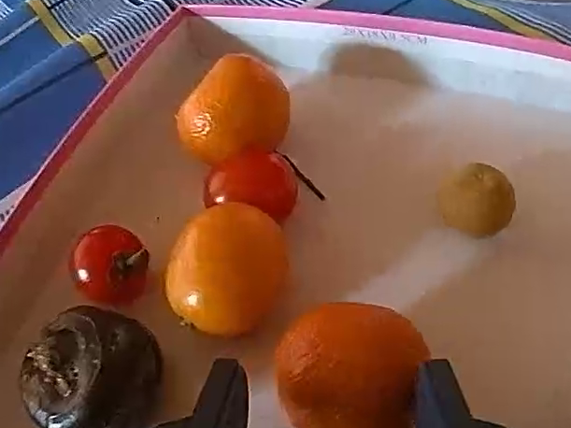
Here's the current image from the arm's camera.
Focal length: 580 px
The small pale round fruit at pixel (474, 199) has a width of 0.024 m.
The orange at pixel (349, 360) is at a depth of 0.127 m.
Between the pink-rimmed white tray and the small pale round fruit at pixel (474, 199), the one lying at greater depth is the pink-rimmed white tray.
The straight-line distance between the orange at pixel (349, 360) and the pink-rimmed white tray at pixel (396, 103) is 0.129 m.
